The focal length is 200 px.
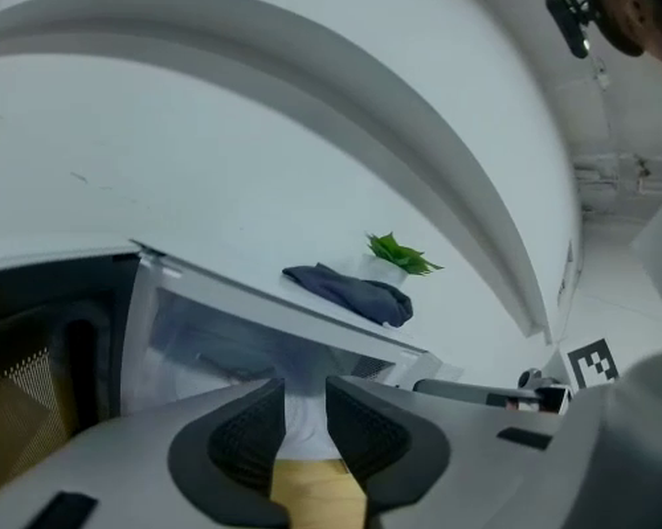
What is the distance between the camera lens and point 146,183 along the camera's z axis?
326 mm

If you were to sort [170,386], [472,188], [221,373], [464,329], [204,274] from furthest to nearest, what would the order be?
[464,329], [472,188], [221,373], [170,386], [204,274]

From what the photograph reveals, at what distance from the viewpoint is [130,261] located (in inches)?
3.91

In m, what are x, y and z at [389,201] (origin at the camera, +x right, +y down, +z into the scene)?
(0.168, -0.179, 0.558)

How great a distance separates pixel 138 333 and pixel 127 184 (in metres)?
0.427

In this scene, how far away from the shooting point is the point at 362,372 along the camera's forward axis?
0.901 ft

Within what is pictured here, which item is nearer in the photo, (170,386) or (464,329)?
(170,386)

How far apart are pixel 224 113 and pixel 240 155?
118 millimetres

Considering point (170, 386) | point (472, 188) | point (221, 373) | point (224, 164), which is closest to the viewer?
point (170, 386)

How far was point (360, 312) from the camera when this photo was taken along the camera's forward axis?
0.799ft

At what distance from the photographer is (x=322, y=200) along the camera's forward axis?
48.6cm

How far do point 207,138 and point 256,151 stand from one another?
0.119m

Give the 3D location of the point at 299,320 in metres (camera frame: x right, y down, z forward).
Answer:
(-0.027, 0.051, 0.172)

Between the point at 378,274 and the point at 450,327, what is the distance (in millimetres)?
606

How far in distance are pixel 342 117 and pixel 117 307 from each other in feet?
1.961

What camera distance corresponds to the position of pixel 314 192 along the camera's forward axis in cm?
47.6

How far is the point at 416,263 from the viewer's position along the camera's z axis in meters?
0.376

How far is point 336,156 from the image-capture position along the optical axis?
484mm

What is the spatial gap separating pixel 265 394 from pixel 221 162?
47.6 centimetres

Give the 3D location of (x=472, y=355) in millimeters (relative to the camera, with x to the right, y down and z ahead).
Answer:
(753, 454, 894)

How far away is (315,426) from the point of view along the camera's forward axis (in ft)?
0.895

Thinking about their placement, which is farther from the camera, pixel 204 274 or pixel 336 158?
pixel 336 158

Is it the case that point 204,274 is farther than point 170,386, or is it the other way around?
point 170,386
